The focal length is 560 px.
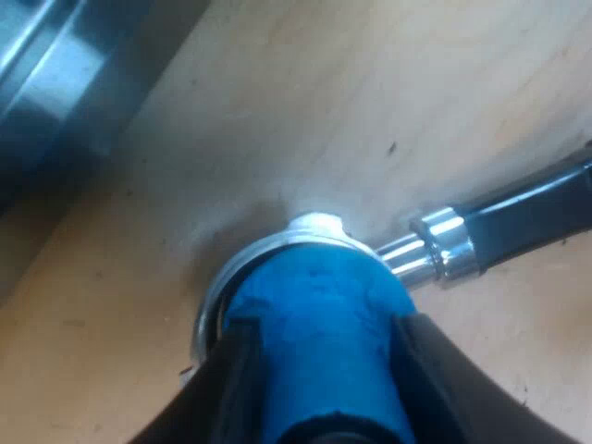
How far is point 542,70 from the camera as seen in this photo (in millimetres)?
203

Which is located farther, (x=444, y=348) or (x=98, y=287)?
(x=98, y=287)

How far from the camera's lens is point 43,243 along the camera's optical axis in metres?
0.170

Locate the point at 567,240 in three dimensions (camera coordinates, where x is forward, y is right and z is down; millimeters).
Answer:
(207, 96, 1)

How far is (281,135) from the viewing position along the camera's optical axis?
18.5 centimetres

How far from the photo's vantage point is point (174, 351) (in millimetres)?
179

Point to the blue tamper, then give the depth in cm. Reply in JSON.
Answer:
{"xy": [314, 305], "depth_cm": 11.1}

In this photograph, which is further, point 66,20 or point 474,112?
point 474,112

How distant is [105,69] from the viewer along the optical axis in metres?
0.132

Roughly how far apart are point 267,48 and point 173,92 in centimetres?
3.4

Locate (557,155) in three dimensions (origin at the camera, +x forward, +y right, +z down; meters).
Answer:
(0.205, 0.092, -0.029)

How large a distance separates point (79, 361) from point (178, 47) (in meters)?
0.102

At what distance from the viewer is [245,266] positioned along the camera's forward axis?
0.457 feet

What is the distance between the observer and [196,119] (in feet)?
0.589

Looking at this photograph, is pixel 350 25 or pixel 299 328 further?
pixel 350 25

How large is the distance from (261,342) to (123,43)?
7.8 centimetres

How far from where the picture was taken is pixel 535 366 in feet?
0.672
